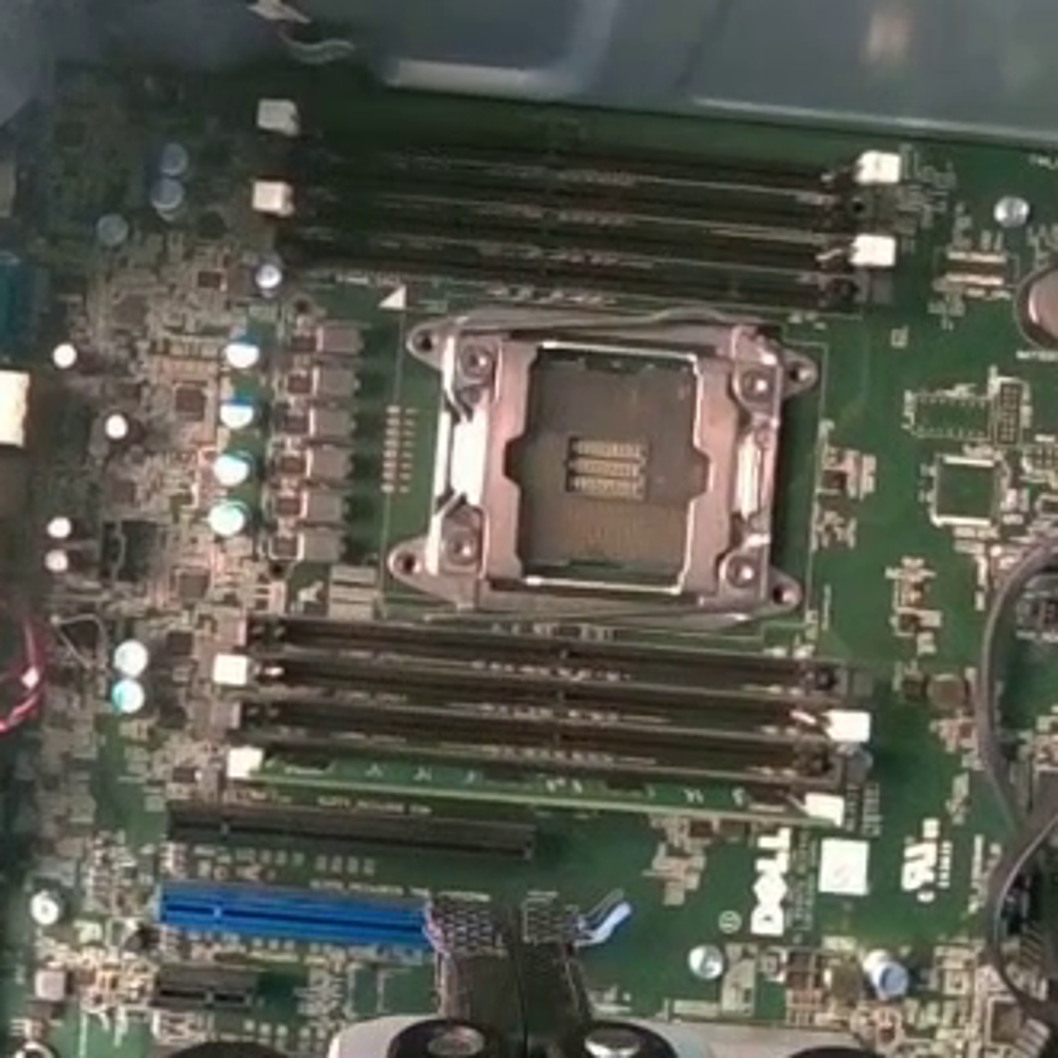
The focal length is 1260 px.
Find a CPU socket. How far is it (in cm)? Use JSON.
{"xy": [602, 442], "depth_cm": 31.7}
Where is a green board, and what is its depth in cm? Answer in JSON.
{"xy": [950, 436], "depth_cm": 32.0}
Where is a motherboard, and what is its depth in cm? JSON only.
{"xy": [538, 490], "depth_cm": 31.6}
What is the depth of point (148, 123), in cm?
32.3
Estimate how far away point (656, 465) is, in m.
0.317
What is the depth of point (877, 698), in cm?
31.7
